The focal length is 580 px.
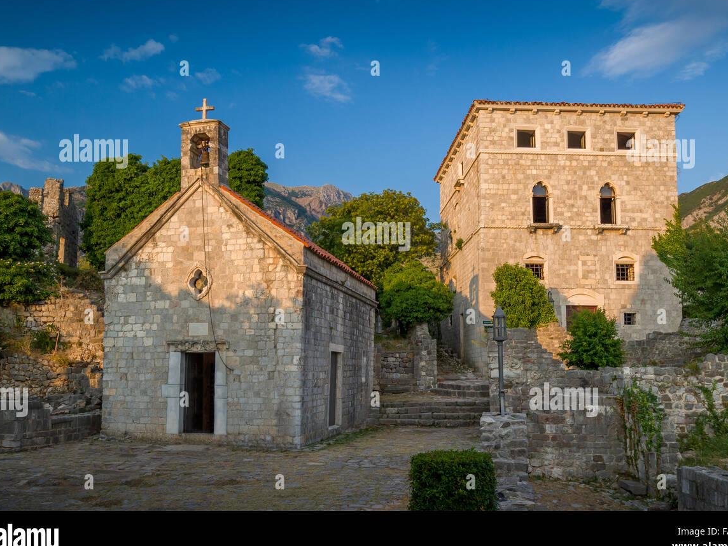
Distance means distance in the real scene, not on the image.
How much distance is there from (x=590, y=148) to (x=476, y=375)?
42.2 ft

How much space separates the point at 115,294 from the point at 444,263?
25.2 meters

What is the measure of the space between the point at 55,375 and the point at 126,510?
16805 mm

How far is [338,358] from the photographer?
17.5m

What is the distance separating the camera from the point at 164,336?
15.4 m

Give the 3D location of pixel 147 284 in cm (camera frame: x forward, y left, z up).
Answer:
(1576, 581, -30)

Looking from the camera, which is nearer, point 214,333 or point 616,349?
point 214,333

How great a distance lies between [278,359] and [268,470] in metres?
3.29

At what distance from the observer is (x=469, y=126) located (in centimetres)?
3065

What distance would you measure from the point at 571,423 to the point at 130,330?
1139 cm

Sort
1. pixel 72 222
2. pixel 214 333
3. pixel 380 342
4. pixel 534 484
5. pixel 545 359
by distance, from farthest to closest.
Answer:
pixel 72 222 > pixel 380 342 > pixel 545 359 > pixel 214 333 > pixel 534 484

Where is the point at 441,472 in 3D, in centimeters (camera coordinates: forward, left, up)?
(721, -96, -246)

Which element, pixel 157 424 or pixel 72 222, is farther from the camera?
pixel 72 222

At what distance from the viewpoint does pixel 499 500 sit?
7971 mm

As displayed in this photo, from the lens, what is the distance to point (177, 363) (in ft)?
49.5

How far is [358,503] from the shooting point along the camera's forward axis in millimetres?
8814

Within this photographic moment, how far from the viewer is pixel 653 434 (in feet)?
43.1

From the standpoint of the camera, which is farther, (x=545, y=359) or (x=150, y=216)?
(x=545, y=359)

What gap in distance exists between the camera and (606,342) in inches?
784

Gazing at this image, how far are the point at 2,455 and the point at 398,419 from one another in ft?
37.7

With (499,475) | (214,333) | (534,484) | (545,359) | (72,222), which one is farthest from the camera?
(72,222)

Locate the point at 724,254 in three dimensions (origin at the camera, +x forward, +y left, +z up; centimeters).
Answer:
(1718, -1077, 56)

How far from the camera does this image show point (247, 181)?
32.4 meters
